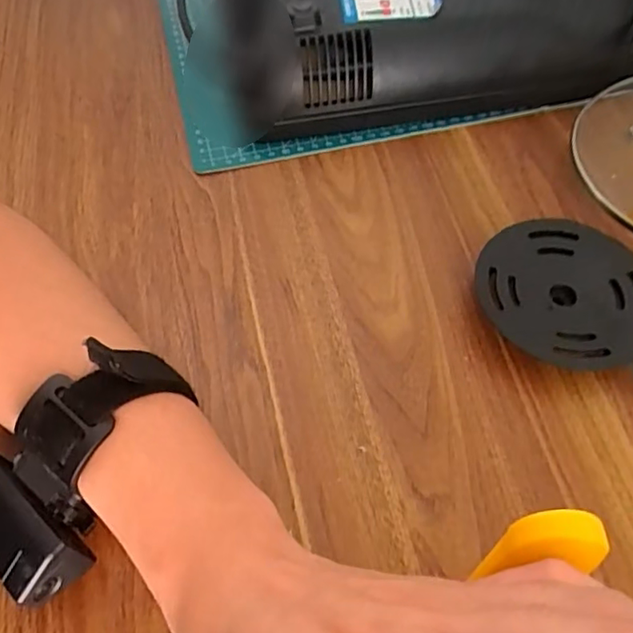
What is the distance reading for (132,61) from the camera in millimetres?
463

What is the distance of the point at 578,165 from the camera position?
37.9cm

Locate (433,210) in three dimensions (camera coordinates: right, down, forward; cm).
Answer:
(7.2, -6.5, 37.1)

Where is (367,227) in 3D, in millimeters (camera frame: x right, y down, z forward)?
(31, -55, 365)

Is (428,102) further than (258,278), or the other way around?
(428,102)

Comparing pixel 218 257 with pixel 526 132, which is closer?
pixel 218 257

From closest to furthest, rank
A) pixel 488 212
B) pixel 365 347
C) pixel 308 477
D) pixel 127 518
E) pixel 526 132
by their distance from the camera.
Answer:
pixel 127 518, pixel 308 477, pixel 365 347, pixel 488 212, pixel 526 132

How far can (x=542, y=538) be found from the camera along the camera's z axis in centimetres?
17.1

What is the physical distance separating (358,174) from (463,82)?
0.335 feet

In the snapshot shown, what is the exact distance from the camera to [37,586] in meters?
0.224

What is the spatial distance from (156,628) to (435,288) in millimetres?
226

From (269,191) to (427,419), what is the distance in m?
0.178

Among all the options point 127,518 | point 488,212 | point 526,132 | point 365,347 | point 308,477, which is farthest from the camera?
point 526,132

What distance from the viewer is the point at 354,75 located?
15.61 inches

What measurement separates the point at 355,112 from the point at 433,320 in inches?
6.18

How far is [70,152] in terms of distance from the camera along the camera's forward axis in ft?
1.303

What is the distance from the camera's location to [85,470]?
21.7cm

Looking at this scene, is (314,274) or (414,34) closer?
(314,274)

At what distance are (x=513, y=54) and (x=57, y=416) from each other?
36.7cm

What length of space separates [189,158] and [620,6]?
30.7cm

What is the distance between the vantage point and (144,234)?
1.176 feet

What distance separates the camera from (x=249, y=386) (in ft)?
1.004

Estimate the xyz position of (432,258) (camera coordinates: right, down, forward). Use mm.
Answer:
(68, -34, 354)
